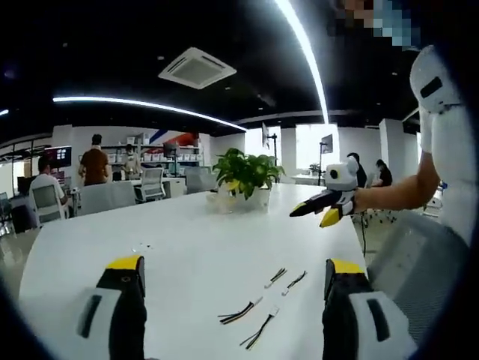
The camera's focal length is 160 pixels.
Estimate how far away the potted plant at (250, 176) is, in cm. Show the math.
Real span ≈ 31.5 cm
Endpoints: (219, 160), (271, 187)
Apparent span = sqrt((271 - 219)^2 + (187 - 160)^2) = 59 px
Depth = focal length * real span / apparent span = 160 * 31.5 / 59 = 85.4 cm
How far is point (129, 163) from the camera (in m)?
3.39
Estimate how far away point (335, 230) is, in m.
0.50
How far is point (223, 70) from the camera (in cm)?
210.2
